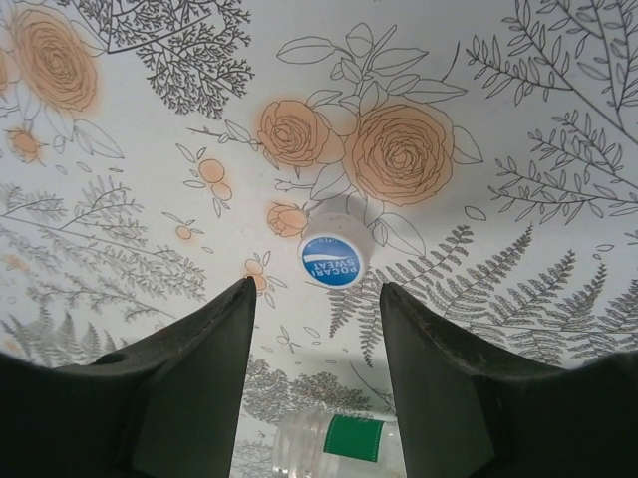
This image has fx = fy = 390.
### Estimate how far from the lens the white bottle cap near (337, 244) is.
0.152m.

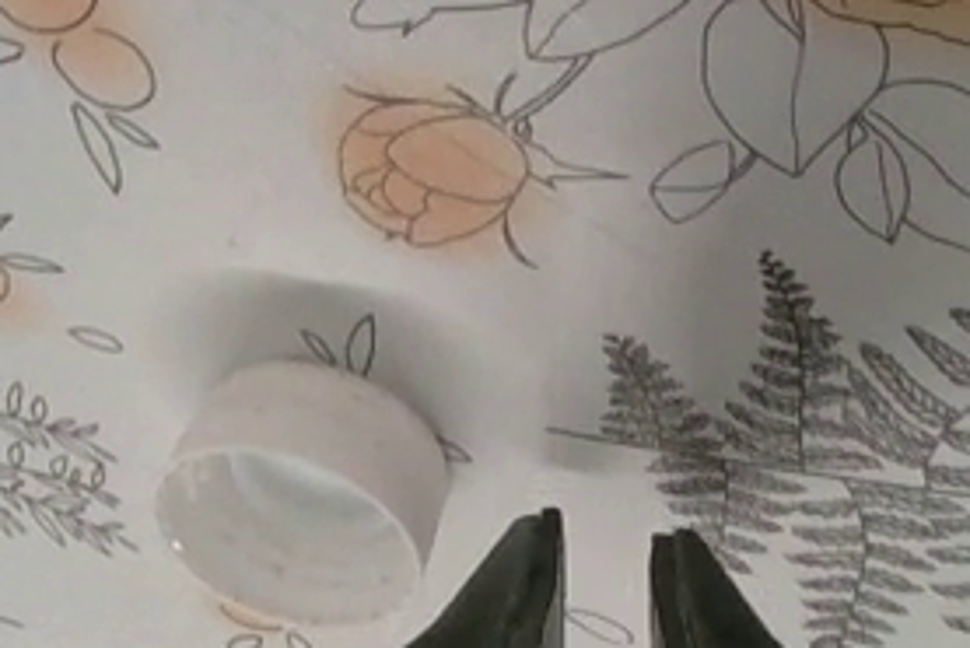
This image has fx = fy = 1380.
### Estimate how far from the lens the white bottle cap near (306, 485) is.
0.162m.

